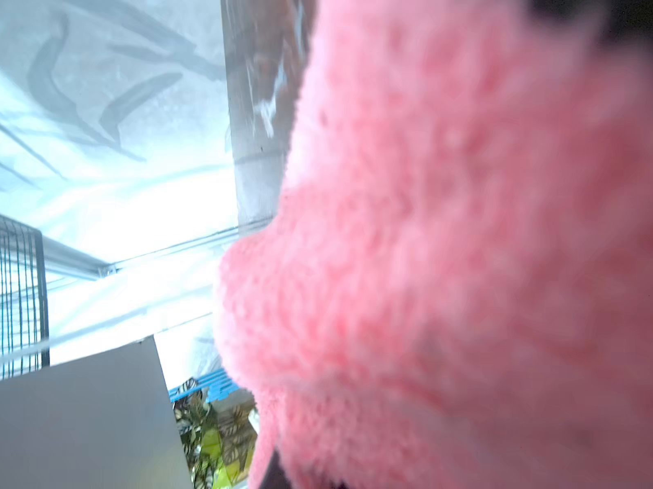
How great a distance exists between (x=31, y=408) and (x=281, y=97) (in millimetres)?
219

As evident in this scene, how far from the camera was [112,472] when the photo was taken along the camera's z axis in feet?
0.663

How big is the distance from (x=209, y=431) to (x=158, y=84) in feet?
2.238

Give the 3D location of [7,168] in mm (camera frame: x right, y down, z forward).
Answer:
(-386, -85, 316)

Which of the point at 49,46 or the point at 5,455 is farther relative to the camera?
the point at 49,46

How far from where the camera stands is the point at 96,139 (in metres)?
0.327

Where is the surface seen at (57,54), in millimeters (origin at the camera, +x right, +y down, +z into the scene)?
(-230, -151, 225)

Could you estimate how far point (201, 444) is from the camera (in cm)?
60.5

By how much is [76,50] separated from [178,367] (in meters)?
0.744

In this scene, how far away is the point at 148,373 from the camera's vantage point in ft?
0.986

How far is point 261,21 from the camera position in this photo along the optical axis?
0.130m

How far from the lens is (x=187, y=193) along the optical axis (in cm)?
53.4

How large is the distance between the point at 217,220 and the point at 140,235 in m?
0.179

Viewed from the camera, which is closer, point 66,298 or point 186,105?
point 186,105

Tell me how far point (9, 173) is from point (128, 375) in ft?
0.944

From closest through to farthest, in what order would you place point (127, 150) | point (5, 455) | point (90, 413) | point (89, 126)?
point (5, 455)
point (90, 413)
point (89, 126)
point (127, 150)

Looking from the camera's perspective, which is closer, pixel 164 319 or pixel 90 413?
pixel 90 413

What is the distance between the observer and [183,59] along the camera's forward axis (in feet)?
0.886

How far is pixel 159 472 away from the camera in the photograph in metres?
0.265

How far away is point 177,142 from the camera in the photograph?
1.258ft

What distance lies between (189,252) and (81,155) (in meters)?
0.489

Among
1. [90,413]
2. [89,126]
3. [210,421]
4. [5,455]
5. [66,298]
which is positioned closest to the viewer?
[5,455]

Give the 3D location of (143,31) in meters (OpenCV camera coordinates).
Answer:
(-0.160, -0.174, 0.234)
